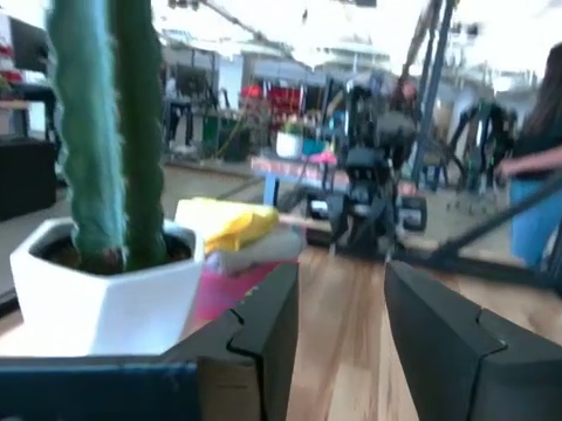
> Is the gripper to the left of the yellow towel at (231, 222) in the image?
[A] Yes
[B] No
B
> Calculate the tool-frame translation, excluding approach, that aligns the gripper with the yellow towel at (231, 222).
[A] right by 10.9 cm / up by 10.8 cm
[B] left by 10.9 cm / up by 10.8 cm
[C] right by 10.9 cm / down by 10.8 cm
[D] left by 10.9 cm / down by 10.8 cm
D
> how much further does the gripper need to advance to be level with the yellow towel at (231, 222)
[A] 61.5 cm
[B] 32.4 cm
B
